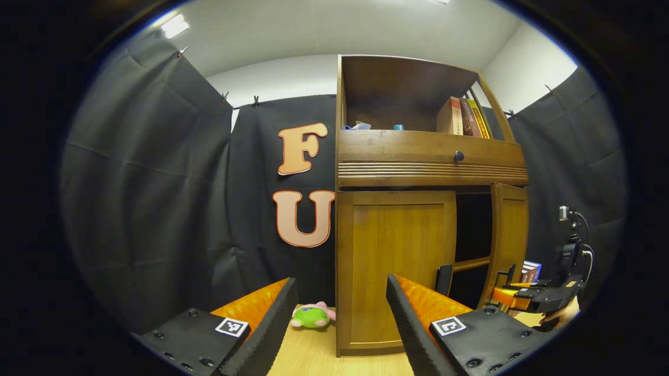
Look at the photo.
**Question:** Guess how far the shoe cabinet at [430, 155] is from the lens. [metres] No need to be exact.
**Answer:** about 0.39 m

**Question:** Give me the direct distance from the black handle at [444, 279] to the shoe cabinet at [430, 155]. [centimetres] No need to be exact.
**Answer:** about 33 cm

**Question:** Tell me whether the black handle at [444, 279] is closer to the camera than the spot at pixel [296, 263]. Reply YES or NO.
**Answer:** YES

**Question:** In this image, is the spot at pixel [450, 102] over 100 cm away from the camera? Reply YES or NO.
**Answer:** NO

